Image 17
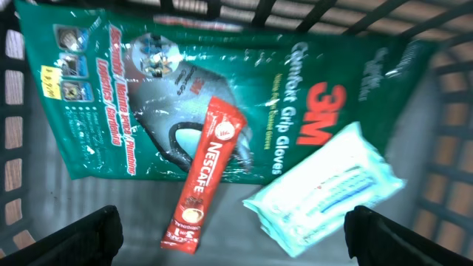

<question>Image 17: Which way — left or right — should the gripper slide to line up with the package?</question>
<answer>Right.</answer>
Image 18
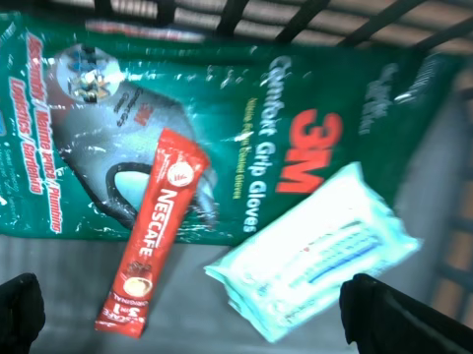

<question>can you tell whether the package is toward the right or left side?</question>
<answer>Right.</answer>
